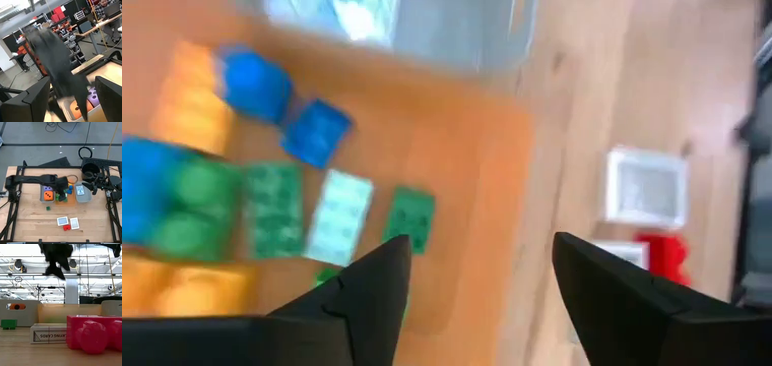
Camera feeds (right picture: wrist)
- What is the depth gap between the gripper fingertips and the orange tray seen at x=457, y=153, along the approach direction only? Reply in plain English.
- To be level with the orange tray seen at x=457, y=153, the gripper must still advance 6.8 in.
